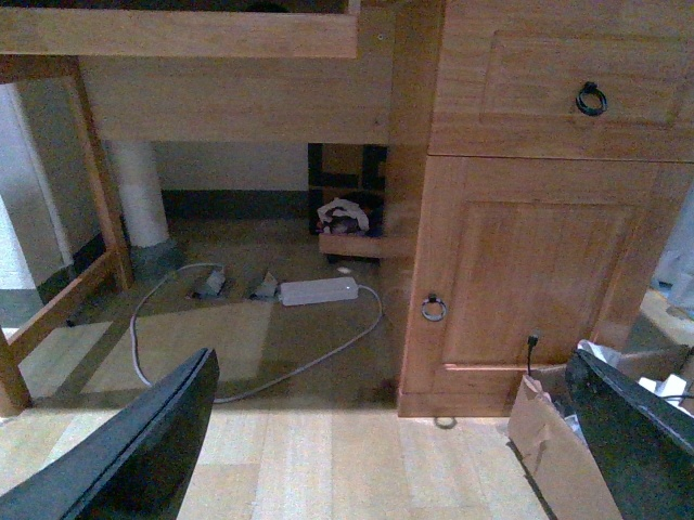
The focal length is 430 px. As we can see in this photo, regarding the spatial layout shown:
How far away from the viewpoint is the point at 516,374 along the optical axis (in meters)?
0.787

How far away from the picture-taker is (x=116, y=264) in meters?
1.204

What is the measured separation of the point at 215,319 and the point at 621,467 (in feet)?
3.588

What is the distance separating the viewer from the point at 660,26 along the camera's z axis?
21.09 inches

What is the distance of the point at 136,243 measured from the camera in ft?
4.411

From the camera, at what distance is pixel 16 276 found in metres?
1.024

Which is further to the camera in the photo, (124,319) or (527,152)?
(124,319)

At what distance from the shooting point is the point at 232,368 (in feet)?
3.101

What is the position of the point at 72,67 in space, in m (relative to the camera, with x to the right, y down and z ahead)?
(-0.679, -0.488, 1.054)

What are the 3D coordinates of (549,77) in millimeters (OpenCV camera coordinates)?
(262, -244, 556)

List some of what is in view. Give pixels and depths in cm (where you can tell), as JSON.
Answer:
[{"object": "cardboard box", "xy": [554, 444]}, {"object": "cupboard door", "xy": [521, 271], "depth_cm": 70.3}]

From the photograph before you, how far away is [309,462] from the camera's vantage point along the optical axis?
0.750 meters

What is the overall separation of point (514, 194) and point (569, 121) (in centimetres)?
11.9

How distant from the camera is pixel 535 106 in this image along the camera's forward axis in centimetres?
57.3

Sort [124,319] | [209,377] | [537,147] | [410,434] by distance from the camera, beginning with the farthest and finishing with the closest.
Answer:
[124,319], [410,434], [537,147], [209,377]

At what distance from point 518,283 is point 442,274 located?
0.426 ft

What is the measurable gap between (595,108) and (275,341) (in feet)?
2.572

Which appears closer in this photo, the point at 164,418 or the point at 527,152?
the point at 164,418
